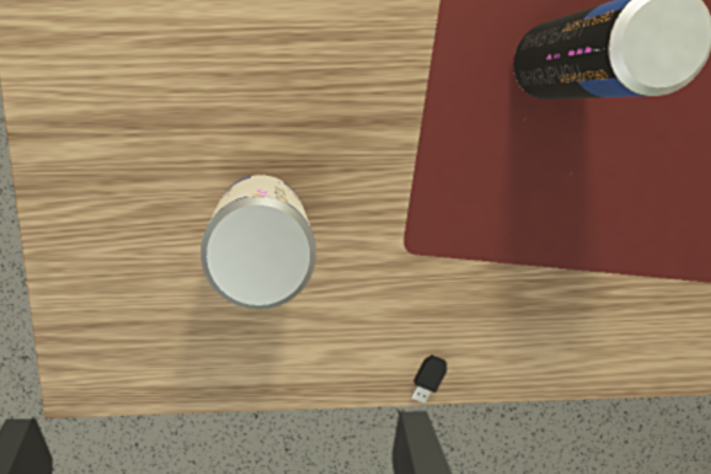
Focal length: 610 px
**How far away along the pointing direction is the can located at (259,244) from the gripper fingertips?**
20.0 cm

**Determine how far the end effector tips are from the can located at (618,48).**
30.0 cm

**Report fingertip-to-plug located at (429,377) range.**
39.3 cm

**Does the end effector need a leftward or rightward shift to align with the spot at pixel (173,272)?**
Left

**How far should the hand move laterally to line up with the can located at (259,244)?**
Right 0.4 cm

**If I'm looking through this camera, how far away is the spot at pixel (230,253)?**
34.4 cm

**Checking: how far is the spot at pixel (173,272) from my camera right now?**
47.2 cm

